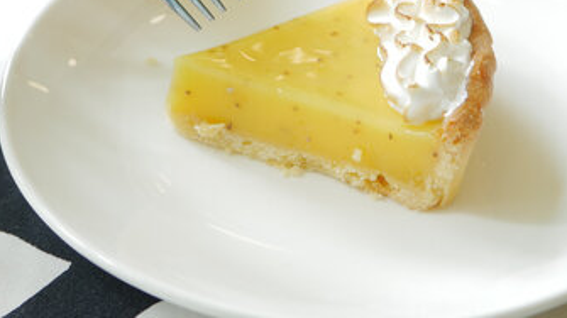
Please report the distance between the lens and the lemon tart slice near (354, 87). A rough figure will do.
~42 cm.
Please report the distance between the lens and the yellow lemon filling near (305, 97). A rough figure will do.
~43 cm.
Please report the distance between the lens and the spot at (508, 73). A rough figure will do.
~44 cm.
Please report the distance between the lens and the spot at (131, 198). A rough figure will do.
~40 cm.
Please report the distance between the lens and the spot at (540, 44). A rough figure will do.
~45 cm.
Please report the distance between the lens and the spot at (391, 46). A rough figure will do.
~42 cm.
